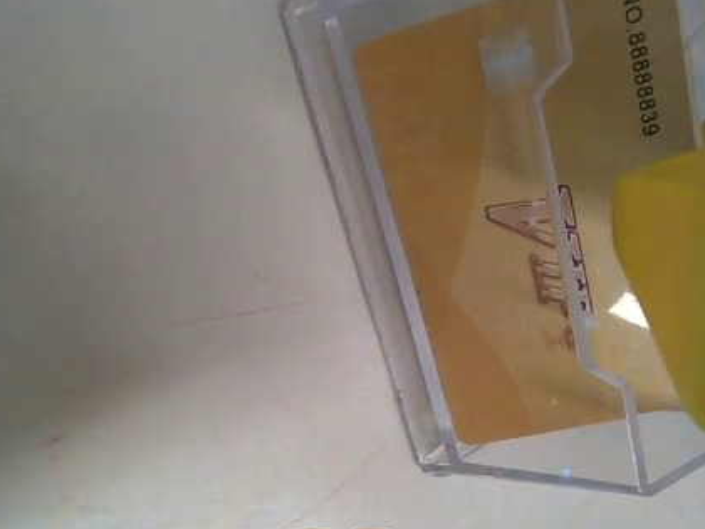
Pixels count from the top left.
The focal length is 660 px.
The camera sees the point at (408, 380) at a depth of 15 cm.
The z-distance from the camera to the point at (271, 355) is 13 cm.
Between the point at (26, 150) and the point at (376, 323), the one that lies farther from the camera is the point at (376, 323).
